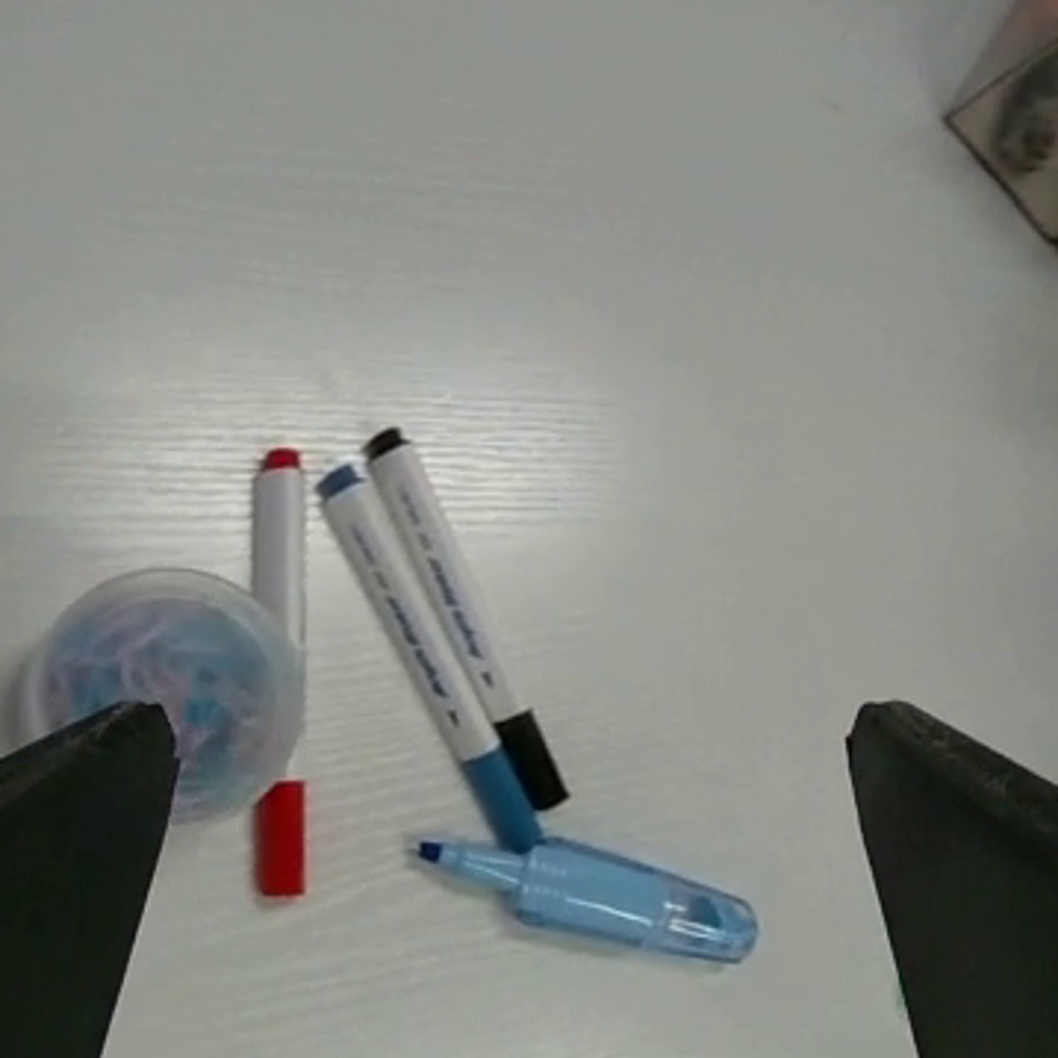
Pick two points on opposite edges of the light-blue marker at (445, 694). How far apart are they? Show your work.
Real span ≈ 12.4 cm
Endpoints: (333, 470), (524, 849)
Apparent span = √((524 − 333)² + (849 − 470)²) = 424 px
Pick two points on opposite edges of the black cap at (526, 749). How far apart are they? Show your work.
Real span ≈ 3.0 cm
Endpoints: (511, 716), (553, 807)
Apparent span = √((553 − 511)² + (807 − 716)²) = 100 px
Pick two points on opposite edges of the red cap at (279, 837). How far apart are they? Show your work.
Real span ≈ 3.0 cm
Endpoints: (279, 782), (279, 897)
Apparent span = 897 − 782 = 115 px
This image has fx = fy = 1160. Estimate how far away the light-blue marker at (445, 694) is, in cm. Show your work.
Depth = focal length × real span / apparent span = 1160 × 12.4 / 424 = 33.9 cm
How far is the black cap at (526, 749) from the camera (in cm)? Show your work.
Depth = focal length × real span / apparent span = 1160 × 3.0 / 100 = 34.8 cm
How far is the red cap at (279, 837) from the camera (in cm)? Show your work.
Depth = focal length × real span / apparent span = 1160 × 3.0 / 115 = 30.3 cm
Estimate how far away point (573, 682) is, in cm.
36.5
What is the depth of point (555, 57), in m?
0.403
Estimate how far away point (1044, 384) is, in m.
0.502
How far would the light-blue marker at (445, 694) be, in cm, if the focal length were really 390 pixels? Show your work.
Depth = focal length × real span / apparent span = 390 × 12.4 / 424 = 11.4 cm
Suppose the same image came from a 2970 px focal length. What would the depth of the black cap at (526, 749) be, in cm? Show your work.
Depth = focal length × real span / apparent span = 2970 × 3.0 / 100 = 89.1 cm
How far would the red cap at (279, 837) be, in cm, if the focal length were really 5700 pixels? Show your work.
Depth = focal length × real span / apparent span = 5700 × 3.0 / 115 = 148.7 cm
